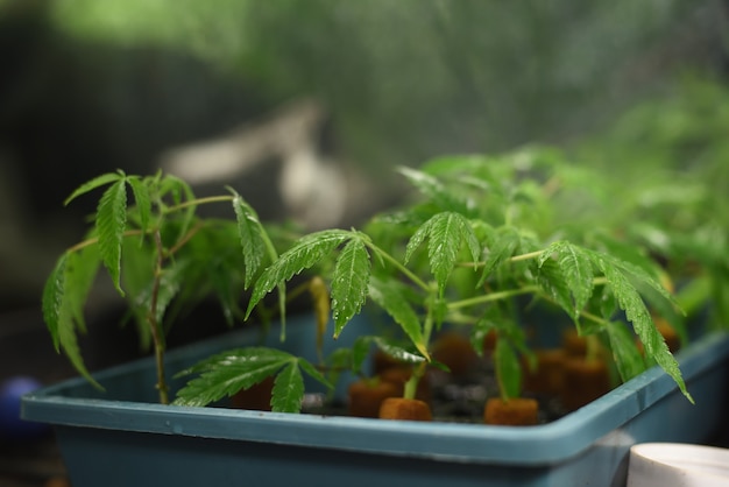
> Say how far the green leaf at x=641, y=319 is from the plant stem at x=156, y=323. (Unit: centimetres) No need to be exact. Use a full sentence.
The distance from the green leaf at x=641, y=319 to the plant stem at x=156, y=323 is 28 cm.
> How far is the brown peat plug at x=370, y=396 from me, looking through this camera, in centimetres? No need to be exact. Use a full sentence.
From where the picture was taken, the brown peat plug at x=370, y=396 is about 76 cm away.
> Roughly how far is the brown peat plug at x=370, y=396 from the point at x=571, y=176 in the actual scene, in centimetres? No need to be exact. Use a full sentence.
The segment joining the brown peat plug at x=370, y=396 and the point at x=571, y=176 has a length of 28 cm.
